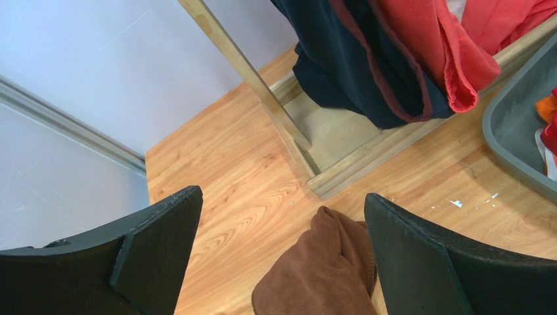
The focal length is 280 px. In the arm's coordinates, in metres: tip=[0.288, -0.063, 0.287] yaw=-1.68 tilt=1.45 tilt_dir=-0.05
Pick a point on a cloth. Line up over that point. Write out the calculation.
Cloth: pixel (318, 282)
Where the gripper would land: (382, 280)
Offset right in the image: about -0.065 m
Offset up in the image: about -0.006 m
Image right, in the arm's axes = (cos(yaw), sin(yaw)) = (cos(-1.68), sin(-1.68)) = (-0.109, -0.994)
Image up, in the arm's axes = (-sin(yaw), cos(yaw)) = (0.994, -0.109)
Move = offset right * image right + offset up * image up = -0.065 * (-0.109, -0.994) + (-0.006) * (0.994, -0.109) = (0.001, 0.065) m
Target = tip + move = (0.288, -0.063) + (0.001, 0.065) = (0.289, 0.002) m
Length of the move = sqrt(0.001^2 + 0.065^2) = 0.065 m
Already lined up (within 0.02 m)? 0.065 >= 0.02, so no
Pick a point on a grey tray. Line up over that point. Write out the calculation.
Grey tray: pixel (511, 123)
Where the gripper would land: (382, 280)
Offset right in the image: about 0.195 m
Offset up in the image: about 0.177 m
Image right, in the arm's axes = (cos(yaw), sin(yaw)) = (cos(-1.68), sin(-1.68)) = (-0.109, -0.994)
Image up, in the arm's axes = (-sin(yaw), cos(yaw)) = (0.994, -0.109)
Move = offset right * image right + offset up * image up = 0.195 * (-0.109, -0.994) + 0.177 * (0.994, -0.109) = (0.155, -0.213) m
Target = tip + move = (0.288, -0.063) + (0.155, -0.213) = (0.443, -0.276) m
Length of the move = sqrt(0.155^2 + (-0.213)^2) = 0.263 m
Already lined up (within 0.02 m)? 0.263 >= 0.02, so no
